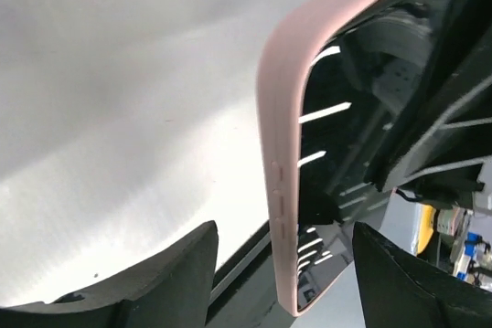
Operator: Say how far the tool tip is from the pink phone case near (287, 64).
1: 8.1 cm
2: 16.0 cm
3: 4.1 cm
Robot: 1
